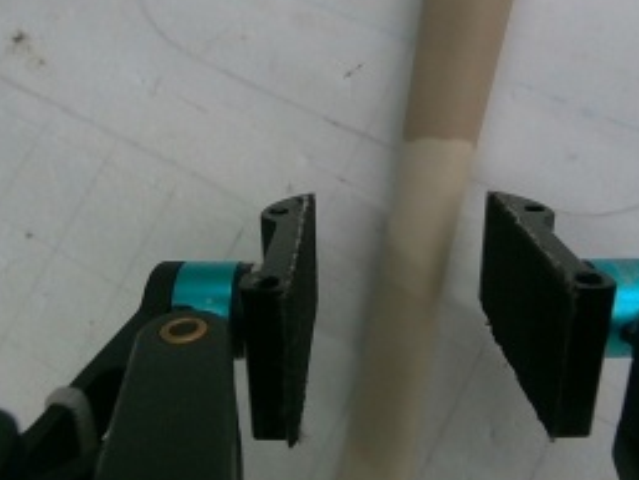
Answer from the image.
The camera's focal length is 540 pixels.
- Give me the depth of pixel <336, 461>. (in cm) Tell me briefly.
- Measured from the camera, pixel <336, 461> is 11.4cm away.
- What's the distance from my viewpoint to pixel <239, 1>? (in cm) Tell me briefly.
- Along the camera's viewing axis, pixel <239, 1> is 13.3cm out.
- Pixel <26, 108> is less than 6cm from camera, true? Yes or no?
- No.
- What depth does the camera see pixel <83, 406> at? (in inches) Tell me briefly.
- The camera is separated from pixel <83, 406> by 2.7in.
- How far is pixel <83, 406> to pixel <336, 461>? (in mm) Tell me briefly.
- The distance from pixel <83, 406> to pixel <336, 461> is 62mm.
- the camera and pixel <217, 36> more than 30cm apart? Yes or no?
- No.
